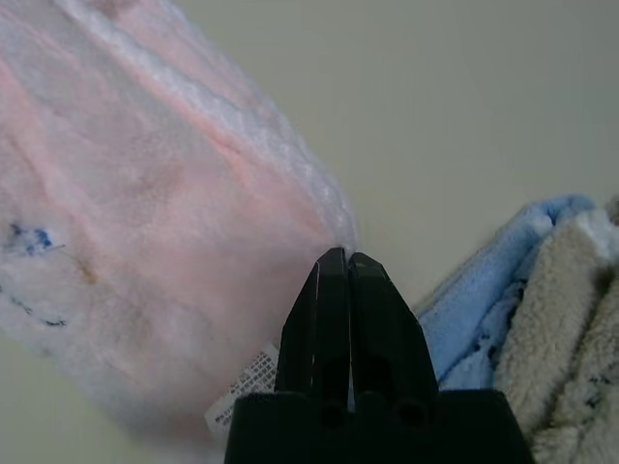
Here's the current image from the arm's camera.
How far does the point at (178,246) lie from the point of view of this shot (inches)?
The point at (178,246) is at a depth of 5.1 inches.
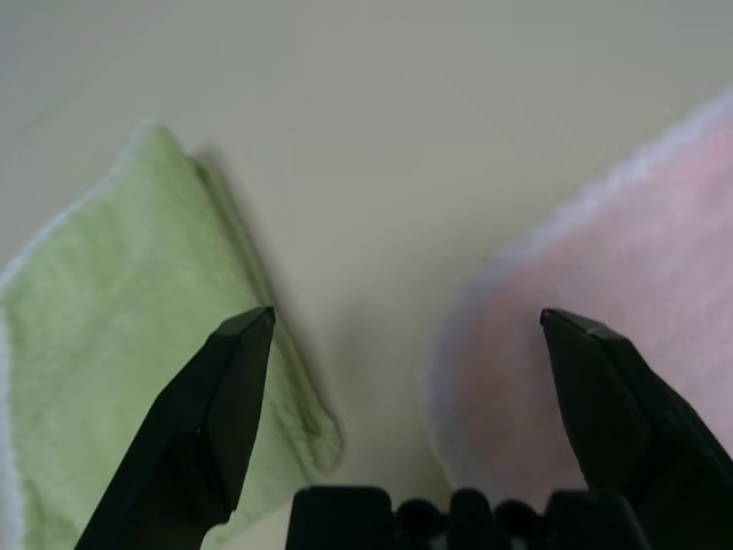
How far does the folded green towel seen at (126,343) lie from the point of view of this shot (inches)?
The folded green towel seen at (126,343) is at a depth of 6.8 inches.
